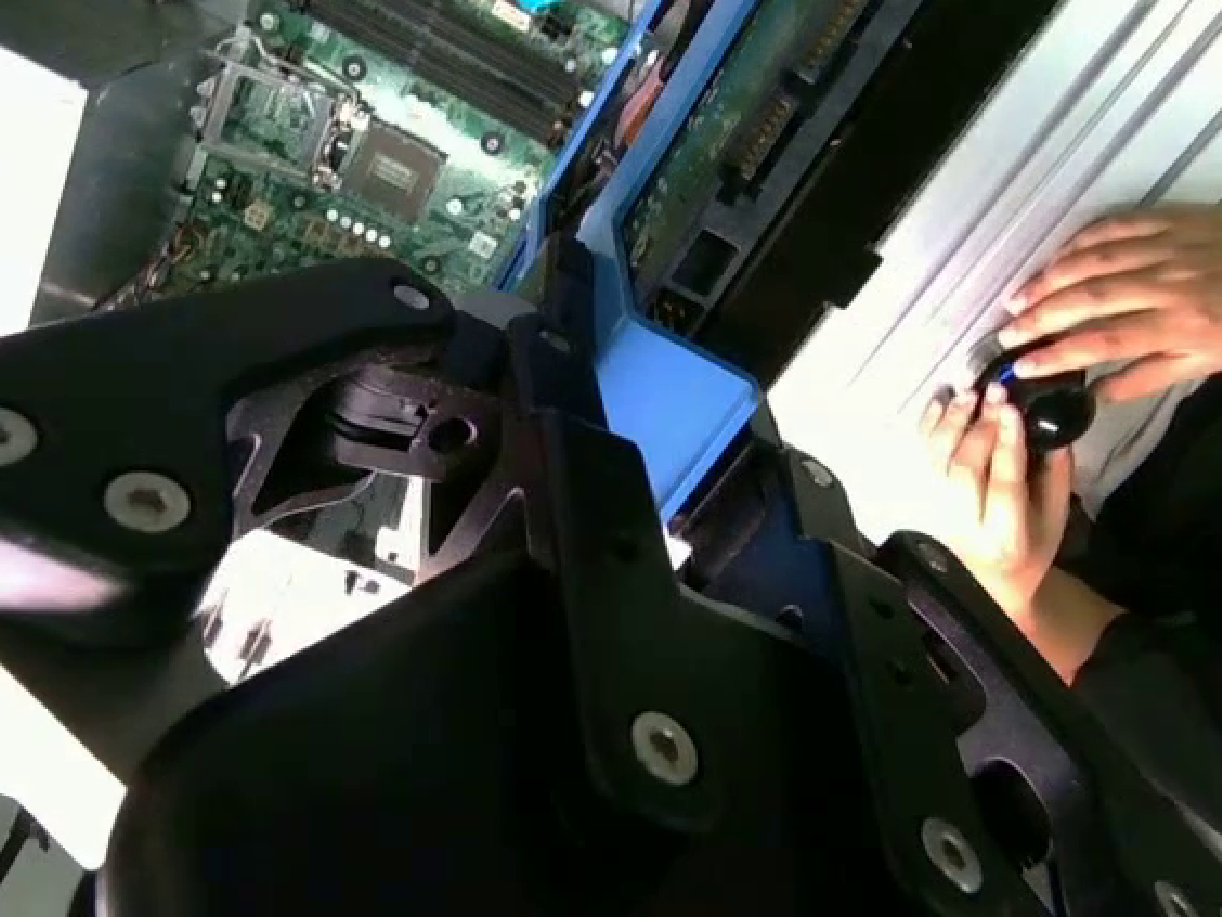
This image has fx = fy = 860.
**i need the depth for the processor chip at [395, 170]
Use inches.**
17.2 in.

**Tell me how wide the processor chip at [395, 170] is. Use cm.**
4.2 cm.

